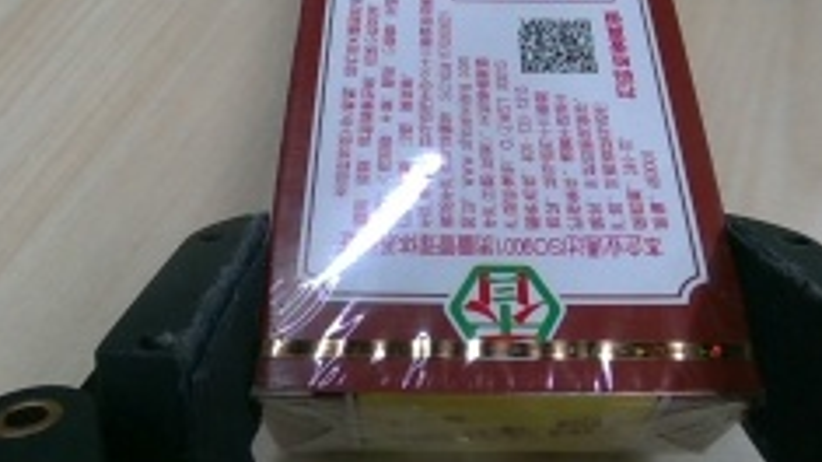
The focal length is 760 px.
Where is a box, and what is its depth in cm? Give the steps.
Pixel: (491, 99)
Opposite edges: (285, 129), (702, 125)
Size in the image = √((702 - 285)² + (129 - 125)²) = 417 px
Actual size ≈ 4.9 cm
Distance = focal length × actual size / size in the image = 760 × 4.9 / 417 = 8.9 cm
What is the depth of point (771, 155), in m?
0.14
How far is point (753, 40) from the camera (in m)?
0.15
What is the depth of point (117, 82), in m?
0.15
